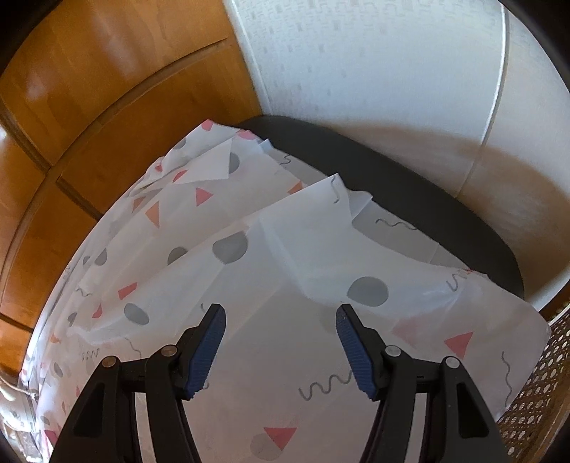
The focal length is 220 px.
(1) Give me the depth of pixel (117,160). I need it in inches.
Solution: 10.5 inches
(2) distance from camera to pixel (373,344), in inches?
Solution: 3.1 inches
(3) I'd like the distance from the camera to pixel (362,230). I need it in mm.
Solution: 207 millimeters
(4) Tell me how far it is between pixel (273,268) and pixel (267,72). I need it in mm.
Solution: 363 millimeters
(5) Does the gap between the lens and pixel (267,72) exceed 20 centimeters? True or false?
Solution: true
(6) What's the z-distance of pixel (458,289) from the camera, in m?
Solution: 0.129 meters
